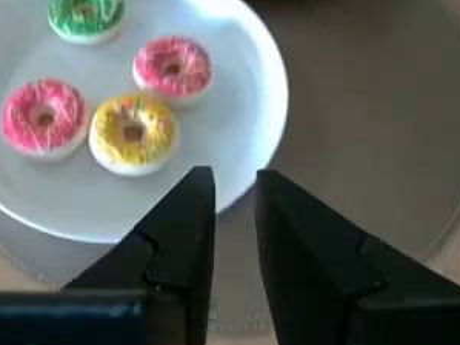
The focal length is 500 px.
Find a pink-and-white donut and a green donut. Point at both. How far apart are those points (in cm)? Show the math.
Pink-and-white donut: pixel (43, 117), depth ≈ 28.7 cm
Green donut: pixel (88, 3), depth ≈ 32.9 cm
Difference across the image ≈ 7.6 cm
Depth difference = 32.9 - 28.7 = 4.2 cm
Distance = √(difference across the image² + depth difference²) = √(7.6² + 4.2²) = 8.7 cm
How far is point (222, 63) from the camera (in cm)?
33.3
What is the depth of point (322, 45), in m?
0.358
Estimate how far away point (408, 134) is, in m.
0.324
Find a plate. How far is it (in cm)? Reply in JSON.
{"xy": [83, 204], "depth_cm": 27.3}
